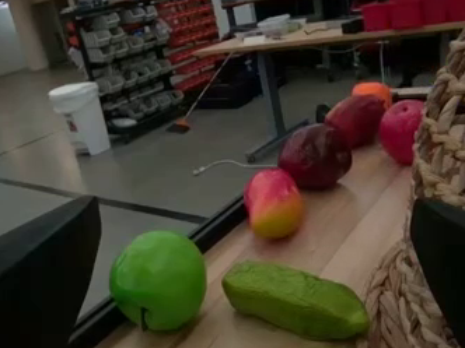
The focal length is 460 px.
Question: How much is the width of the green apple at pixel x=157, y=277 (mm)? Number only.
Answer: 78

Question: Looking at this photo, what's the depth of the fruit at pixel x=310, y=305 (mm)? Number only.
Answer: 326

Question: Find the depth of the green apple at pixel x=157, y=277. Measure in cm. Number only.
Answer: 35.9

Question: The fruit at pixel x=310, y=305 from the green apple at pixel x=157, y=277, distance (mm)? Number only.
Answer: 120

